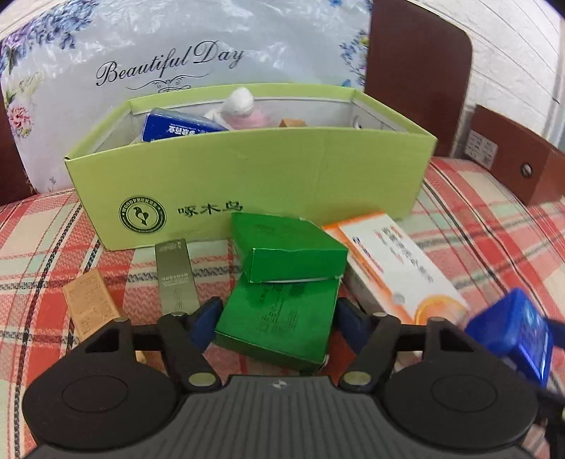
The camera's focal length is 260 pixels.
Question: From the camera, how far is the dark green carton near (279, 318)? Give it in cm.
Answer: 13.2 cm

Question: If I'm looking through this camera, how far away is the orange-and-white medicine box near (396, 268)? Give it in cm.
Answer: 16.7 cm

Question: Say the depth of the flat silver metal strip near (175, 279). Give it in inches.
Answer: 5.8 in

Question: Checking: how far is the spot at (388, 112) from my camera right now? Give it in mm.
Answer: 225 mm

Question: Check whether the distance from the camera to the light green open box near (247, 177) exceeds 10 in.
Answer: No

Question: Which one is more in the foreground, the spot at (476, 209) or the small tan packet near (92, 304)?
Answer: The small tan packet near (92, 304)

